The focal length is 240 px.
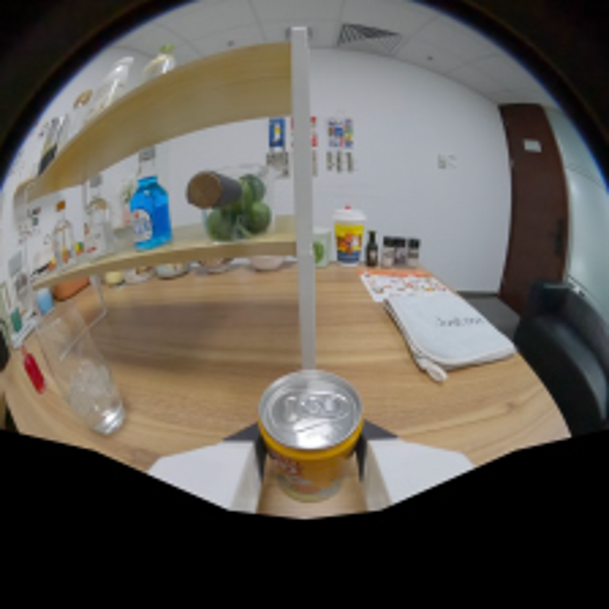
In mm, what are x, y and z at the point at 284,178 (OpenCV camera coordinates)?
(-165, -1029, 1708)

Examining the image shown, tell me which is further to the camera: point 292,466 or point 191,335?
point 191,335

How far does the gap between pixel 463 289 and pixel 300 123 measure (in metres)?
2.657

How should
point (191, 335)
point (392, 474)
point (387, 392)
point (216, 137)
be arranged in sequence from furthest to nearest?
point (216, 137), point (191, 335), point (387, 392), point (392, 474)

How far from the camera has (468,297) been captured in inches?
85.59

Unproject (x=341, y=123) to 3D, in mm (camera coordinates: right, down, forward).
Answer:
(297, -1486, 1485)

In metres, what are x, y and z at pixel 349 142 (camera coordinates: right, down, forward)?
(0.362, -1.325, 1.564)

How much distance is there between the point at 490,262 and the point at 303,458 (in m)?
2.862

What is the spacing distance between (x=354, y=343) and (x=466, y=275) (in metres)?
2.432

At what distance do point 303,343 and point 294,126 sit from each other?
162mm

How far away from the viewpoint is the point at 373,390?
23.8 centimetres

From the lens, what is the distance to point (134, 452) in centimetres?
14.8

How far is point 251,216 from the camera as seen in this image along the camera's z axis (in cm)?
15.4

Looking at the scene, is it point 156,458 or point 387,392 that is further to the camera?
point 387,392

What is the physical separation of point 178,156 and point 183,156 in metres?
0.061

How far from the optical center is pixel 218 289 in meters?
0.503

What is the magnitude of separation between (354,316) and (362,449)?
0.291 metres

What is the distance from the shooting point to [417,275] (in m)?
0.556

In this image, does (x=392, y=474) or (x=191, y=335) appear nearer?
(x=392, y=474)

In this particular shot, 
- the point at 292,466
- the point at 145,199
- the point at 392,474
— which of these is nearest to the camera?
the point at 392,474

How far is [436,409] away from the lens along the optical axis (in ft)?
0.662

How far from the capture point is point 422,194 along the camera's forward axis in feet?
5.696

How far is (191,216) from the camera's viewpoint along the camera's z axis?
1.821 meters
